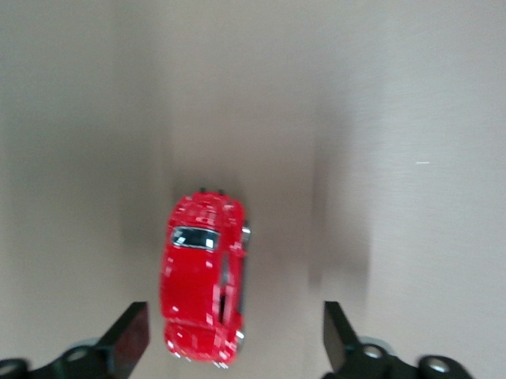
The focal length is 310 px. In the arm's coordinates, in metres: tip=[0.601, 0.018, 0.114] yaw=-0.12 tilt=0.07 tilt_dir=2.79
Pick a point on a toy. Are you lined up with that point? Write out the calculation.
Toy: at (204, 277)
Spot straight below the gripper: (236, 306)
Error right in the image ≈ -0.015 m
Error up in the image ≈ 0.020 m
Image right, in the arm's axes = (cos(yaw), sin(yaw)) = (cos(-0.12), sin(-0.12)) = (0.993, -0.120)
Image up, in the arm's axes = (-sin(yaw), cos(yaw)) = (0.120, 0.993)
Move = error right · image right + error up · image up = -0.015 · (0.993, -0.120) + 0.020 · (0.120, 0.993) = (-0.012, 0.022) m
Target = tip + move = (0.601, 0.018) + (-0.012, 0.022) = (0.589, 0.040) m
Length of the move = √((-0.012)² + 0.022²) = 0.025 m
Lined up (within 0.02 m)? 0.025 ≥ 0.02, so no
